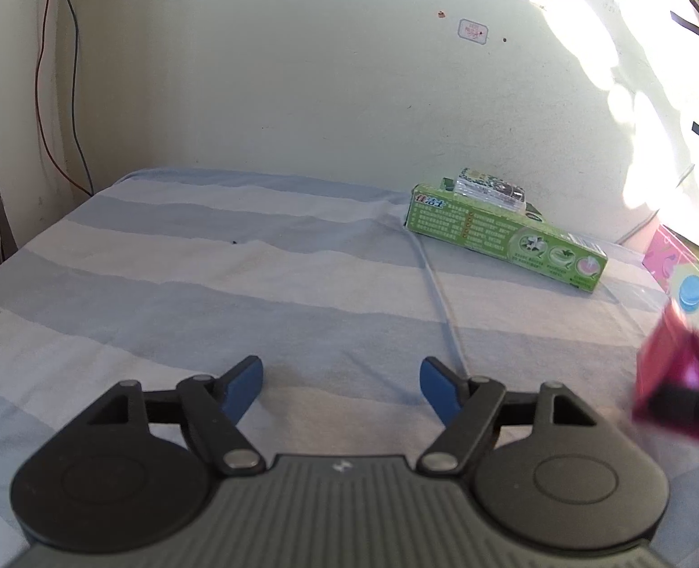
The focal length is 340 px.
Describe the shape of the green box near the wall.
Long and rectangular
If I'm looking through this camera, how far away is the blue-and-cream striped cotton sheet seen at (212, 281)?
About 20.6 cm.
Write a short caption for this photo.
A black gripper faces a green box resting on a striped sheet beside a pale wall.
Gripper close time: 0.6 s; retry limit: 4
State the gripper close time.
The gripper close time is 0.6 s.
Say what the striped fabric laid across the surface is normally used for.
Covering a bed
